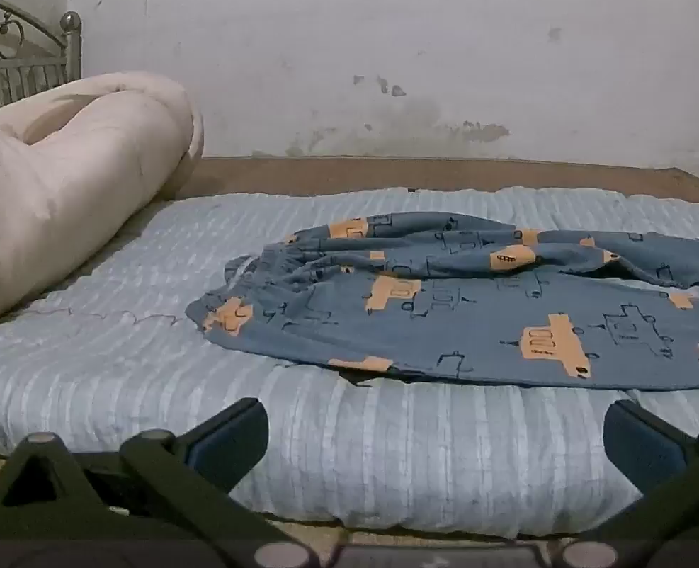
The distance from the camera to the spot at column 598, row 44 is 4.4 ft.
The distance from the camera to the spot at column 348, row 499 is 0.8 ft.
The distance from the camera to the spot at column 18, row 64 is 4.4 ft.
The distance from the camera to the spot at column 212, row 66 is 5.2 ft.
